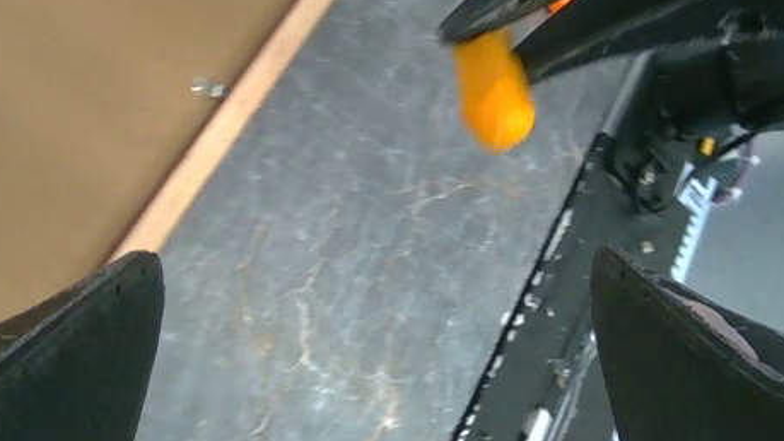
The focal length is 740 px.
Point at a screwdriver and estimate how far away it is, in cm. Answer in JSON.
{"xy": [494, 96], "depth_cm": 18.3}
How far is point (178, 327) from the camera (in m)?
0.373
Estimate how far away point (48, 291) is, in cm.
33.6
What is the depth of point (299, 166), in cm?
42.6
